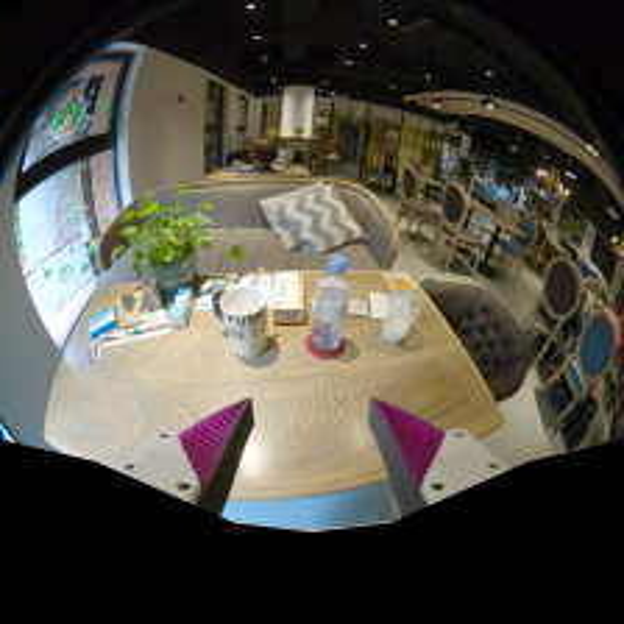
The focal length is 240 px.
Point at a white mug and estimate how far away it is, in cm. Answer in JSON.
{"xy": [246, 318], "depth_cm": 42.3}
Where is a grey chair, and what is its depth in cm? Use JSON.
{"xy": [488, 330], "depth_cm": 82.2}
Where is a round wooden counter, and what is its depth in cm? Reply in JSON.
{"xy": [168, 405], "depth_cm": 38.6}
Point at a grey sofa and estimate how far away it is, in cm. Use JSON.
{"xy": [235, 207], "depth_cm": 142.1}
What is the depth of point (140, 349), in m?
0.474
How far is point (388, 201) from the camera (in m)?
4.409
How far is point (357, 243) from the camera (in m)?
1.413
